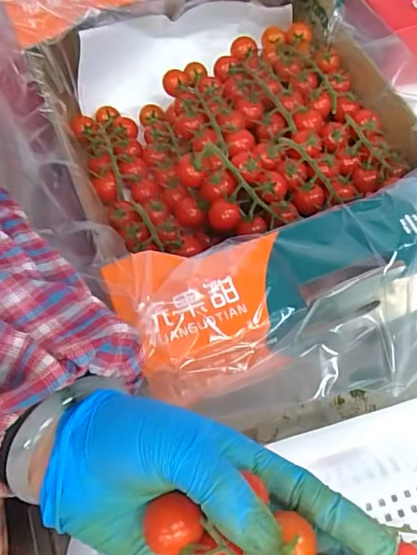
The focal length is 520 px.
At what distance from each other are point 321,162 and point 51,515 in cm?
32.6

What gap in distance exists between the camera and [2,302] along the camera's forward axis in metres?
0.250

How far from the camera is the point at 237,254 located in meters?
0.343

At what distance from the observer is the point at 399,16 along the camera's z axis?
641 millimetres

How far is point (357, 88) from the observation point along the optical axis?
1.575 feet

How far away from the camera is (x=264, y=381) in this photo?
32.7cm

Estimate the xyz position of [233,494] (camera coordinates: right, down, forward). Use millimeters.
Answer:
(11, 84, 197)

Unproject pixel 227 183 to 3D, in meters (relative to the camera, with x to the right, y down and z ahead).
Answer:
(0.018, -0.075, 0.416)

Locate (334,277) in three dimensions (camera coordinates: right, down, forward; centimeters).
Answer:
(8.2, 0.1, 32.8)

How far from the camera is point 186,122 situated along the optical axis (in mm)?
465

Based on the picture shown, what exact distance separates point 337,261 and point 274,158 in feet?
0.455

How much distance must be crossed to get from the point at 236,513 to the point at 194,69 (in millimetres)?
409

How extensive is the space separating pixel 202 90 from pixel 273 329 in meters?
0.262

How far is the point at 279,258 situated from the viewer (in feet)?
1.123

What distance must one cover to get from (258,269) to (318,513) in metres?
0.160

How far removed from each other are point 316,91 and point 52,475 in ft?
1.266

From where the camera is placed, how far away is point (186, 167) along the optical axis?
422 millimetres

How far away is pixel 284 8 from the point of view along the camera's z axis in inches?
20.66
